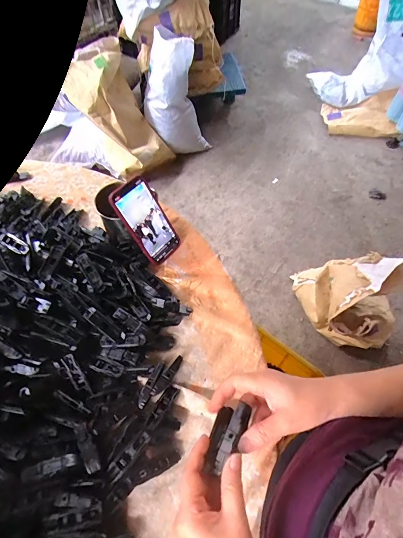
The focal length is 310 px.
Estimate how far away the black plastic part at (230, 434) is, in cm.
32.9
